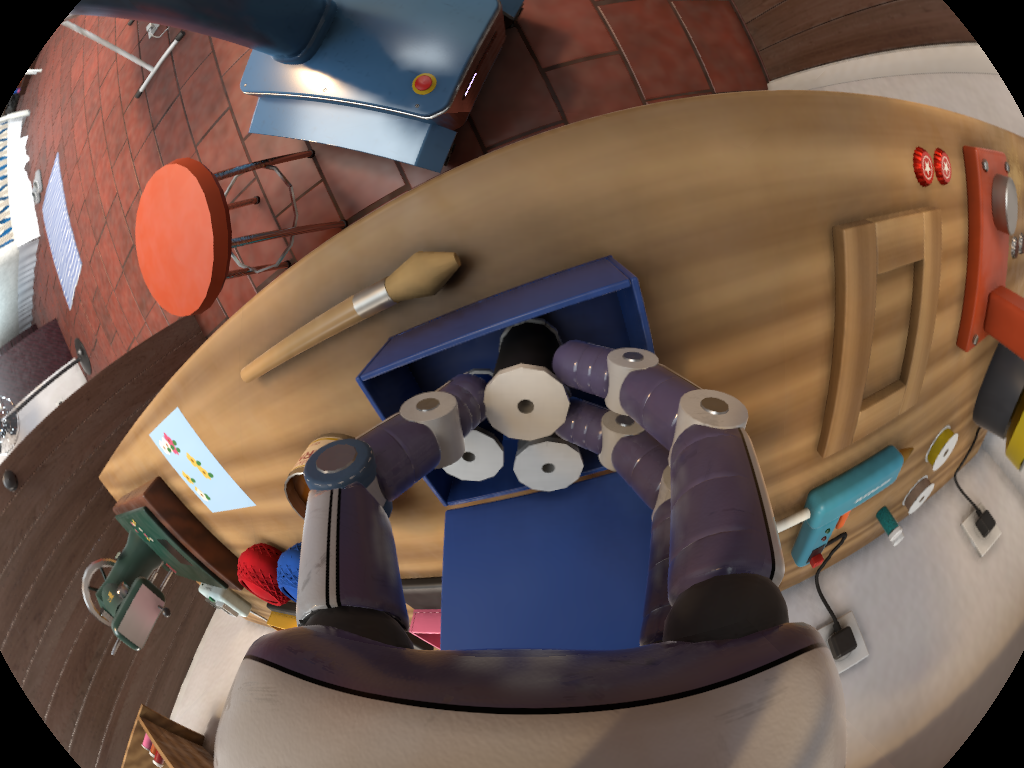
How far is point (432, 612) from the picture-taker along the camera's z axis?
32.3cm

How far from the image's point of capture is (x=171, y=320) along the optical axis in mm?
1017

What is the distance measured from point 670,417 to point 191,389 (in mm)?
337

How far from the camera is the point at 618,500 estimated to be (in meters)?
0.145

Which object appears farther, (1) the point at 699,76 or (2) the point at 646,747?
(1) the point at 699,76

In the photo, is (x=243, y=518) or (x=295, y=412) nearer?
(x=295, y=412)

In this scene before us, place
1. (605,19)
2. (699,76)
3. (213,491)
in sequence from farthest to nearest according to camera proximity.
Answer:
(699,76)
(605,19)
(213,491)

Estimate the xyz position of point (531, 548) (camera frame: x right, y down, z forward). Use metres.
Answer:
(0.009, 0.074, 0.145)

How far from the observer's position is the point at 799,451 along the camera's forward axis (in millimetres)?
206

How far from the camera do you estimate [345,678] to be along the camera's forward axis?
25mm

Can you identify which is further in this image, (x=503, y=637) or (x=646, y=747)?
(x=503, y=637)

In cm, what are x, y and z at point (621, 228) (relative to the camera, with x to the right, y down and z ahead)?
(5.0, -7.1, 14.3)

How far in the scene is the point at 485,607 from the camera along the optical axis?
0.132 meters

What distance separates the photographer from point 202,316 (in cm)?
100.8

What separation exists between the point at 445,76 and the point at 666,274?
632 millimetres

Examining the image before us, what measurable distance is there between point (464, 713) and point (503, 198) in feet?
0.535

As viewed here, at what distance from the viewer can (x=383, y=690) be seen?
0.077 ft

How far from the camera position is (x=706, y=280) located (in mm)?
152

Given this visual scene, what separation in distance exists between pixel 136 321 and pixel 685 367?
7.324 feet

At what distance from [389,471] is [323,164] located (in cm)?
106.3

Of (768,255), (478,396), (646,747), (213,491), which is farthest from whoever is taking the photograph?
(213,491)

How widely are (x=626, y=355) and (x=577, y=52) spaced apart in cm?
97.2

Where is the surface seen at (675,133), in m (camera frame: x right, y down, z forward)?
(0.074, -0.113, 0.117)
